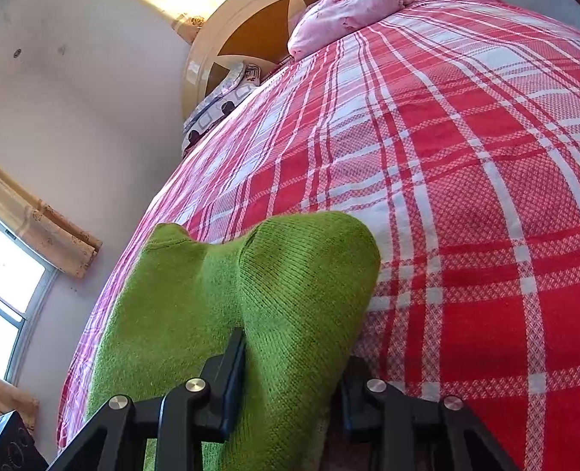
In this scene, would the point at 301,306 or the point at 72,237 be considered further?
the point at 72,237

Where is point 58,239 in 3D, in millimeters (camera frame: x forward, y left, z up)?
(1168, 1435, 31)

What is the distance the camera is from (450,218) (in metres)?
0.103

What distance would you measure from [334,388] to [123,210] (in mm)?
2082

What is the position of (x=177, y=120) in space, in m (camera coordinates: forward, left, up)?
(1.729, 0.830, 0.890)

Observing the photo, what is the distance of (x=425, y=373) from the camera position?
75 millimetres

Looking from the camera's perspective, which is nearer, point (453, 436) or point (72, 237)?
point (453, 436)

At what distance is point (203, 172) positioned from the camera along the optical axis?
570 millimetres

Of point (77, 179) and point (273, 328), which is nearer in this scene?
point (273, 328)

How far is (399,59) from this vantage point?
26.4 cm

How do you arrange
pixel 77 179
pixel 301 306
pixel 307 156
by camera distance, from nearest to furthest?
pixel 301 306
pixel 307 156
pixel 77 179

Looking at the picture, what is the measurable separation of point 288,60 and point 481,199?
146.1 centimetres

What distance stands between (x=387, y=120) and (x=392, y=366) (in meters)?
0.175

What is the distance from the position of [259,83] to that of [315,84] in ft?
3.259

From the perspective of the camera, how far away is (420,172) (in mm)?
132

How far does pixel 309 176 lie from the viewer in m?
0.209

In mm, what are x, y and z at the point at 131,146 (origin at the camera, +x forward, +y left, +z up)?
(1905, 1365, 816)

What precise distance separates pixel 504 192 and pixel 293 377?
118 millimetres

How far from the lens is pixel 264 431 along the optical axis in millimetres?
66

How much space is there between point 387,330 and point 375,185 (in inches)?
3.51

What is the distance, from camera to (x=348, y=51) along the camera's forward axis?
0.488m

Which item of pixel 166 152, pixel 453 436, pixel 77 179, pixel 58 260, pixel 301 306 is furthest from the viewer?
pixel 166 152

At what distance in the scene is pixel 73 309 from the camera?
1242 millimetres
